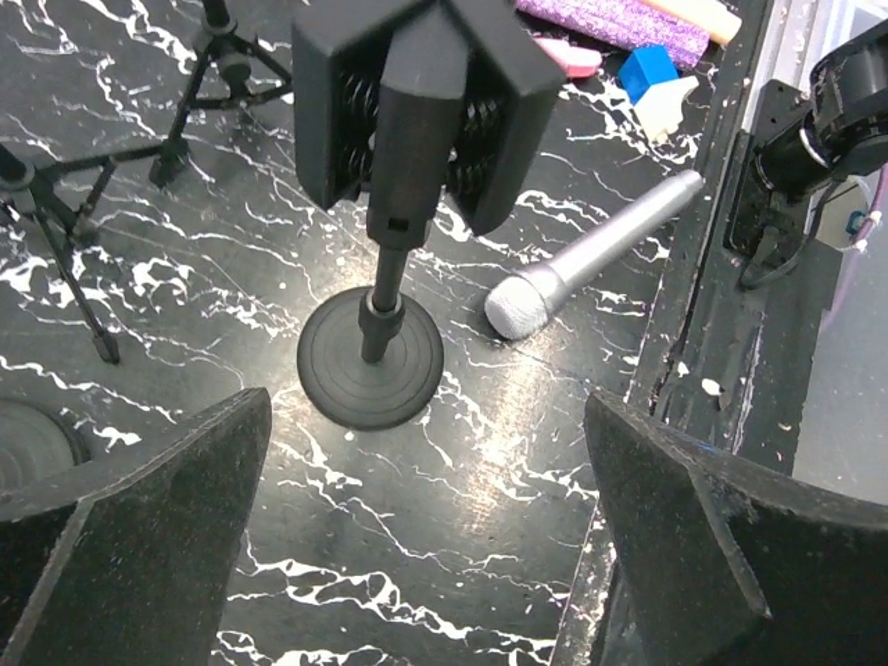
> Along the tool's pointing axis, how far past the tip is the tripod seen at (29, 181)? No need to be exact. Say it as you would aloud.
twenty centimetres
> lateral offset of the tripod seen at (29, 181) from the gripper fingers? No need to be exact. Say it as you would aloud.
left twenty-four centimetres
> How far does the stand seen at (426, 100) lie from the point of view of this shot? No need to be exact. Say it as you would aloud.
ten centimetres
